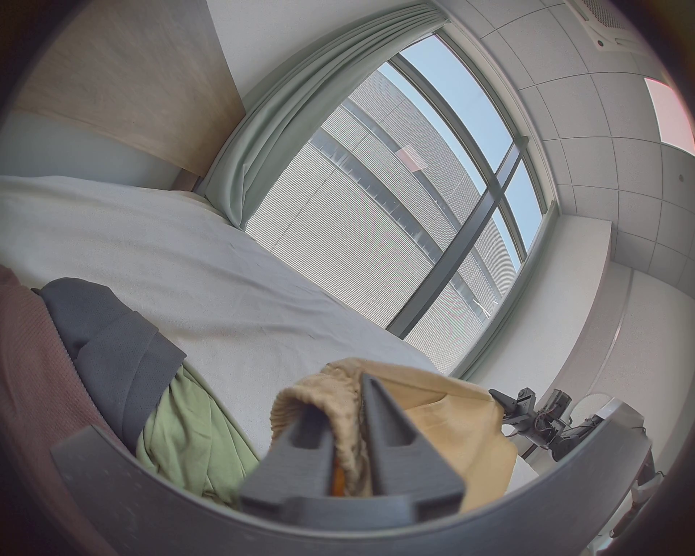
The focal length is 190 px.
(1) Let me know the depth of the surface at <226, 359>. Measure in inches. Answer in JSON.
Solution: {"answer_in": 8}
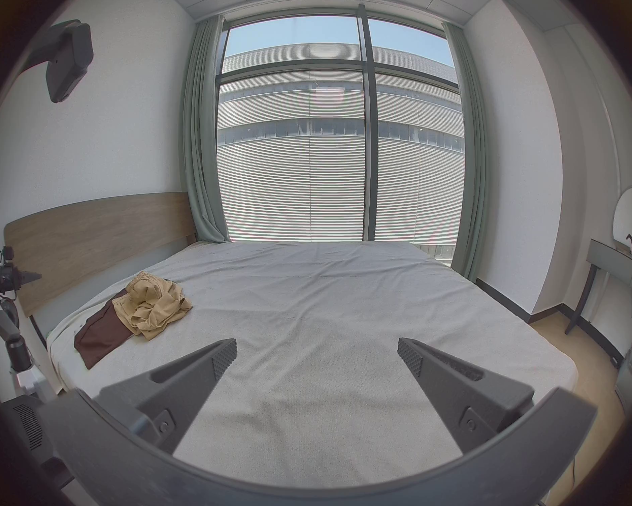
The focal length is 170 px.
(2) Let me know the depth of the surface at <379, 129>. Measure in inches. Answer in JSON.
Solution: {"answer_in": 48}
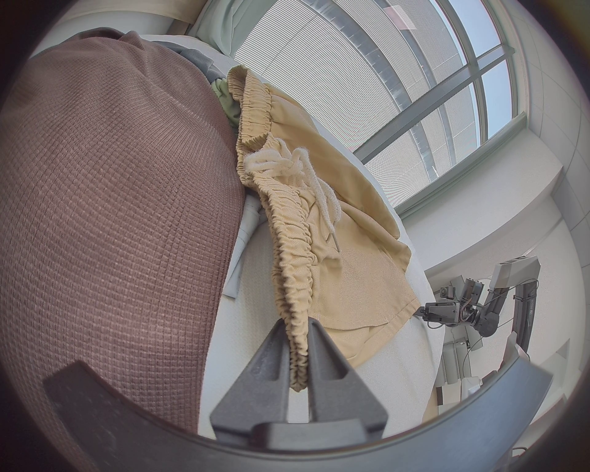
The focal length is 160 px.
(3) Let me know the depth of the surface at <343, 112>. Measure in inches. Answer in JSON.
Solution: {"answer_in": 41}
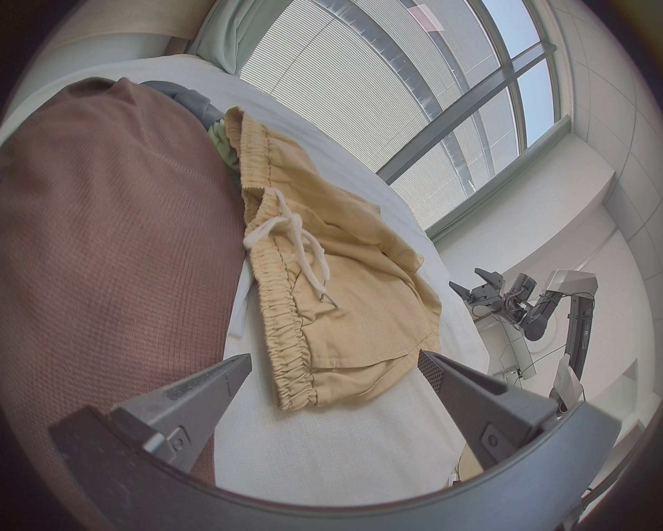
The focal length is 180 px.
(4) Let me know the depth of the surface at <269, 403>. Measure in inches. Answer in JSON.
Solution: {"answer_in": 4}
